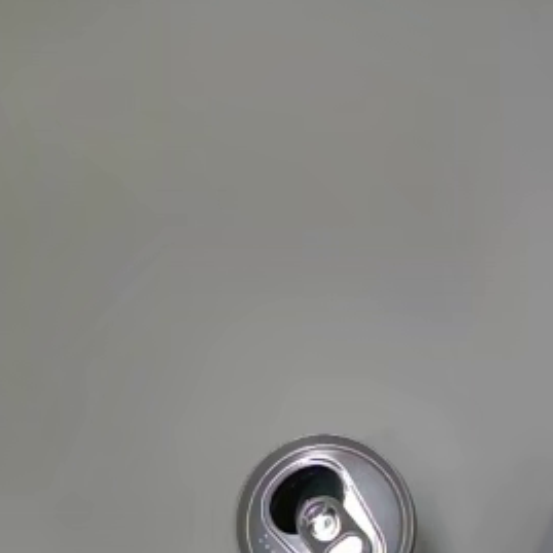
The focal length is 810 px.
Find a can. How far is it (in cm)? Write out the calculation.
Pixel: (315, 527)
Edges: (237, 526), (416, 526)
Size in pixels = 416 - 237 = 179 px
Actual size ≈ 5.2 cm
Distance = focal length × actual size / size in pixels = 810 × 5.2 / 179 = 23.5 cm
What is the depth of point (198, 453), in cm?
35.9
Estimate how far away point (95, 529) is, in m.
0.358
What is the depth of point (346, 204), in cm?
38.0
